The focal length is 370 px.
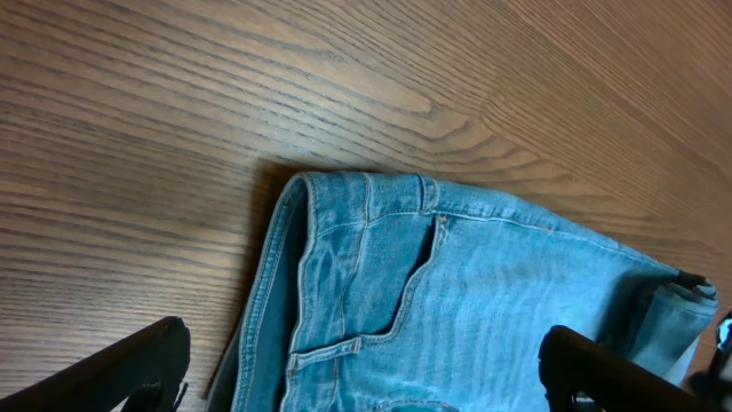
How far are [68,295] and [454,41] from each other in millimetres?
282

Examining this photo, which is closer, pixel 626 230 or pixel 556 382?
pixel 556 382

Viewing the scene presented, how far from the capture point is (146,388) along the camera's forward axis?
0.081 metres

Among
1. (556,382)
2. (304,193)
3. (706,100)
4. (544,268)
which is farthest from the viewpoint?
(706,100)

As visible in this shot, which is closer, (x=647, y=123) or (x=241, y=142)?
(x=241, y=142)

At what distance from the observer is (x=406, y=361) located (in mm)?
291

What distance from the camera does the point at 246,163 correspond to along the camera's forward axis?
21.7 centimetres

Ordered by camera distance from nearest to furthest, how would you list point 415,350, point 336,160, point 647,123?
point 336,160 → point 415,350 → point 647,123

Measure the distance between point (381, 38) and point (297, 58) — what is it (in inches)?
2.30

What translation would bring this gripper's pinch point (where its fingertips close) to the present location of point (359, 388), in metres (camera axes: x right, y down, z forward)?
(-0.005, 0.098, 0.174)

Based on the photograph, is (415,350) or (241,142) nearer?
(241,142)

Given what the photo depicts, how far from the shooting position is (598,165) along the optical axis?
14.84 inches

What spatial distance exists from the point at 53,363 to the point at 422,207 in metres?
0.226

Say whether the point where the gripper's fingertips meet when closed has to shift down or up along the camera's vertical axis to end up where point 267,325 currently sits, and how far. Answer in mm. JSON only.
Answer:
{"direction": "down", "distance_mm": 37}

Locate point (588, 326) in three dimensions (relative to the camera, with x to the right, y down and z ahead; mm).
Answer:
(255, 138, 426)

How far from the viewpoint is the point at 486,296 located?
319 millimetres

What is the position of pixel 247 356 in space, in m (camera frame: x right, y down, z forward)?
(-0.073, 0.090, 0.225)

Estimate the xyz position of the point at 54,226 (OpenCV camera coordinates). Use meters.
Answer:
(-0.154, 0.009, 0.181)

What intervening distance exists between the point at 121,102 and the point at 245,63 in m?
0.065

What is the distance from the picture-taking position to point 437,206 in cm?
26.0

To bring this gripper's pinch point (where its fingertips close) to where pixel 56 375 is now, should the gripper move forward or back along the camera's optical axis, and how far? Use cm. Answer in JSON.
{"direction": "back", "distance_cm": 3.2}

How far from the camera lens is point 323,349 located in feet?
0.779

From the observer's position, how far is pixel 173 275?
21.1 cm

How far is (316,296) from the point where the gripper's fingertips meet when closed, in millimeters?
134

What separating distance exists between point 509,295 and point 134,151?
1.008 feet

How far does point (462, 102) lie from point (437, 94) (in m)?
0.024

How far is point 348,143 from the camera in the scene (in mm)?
244
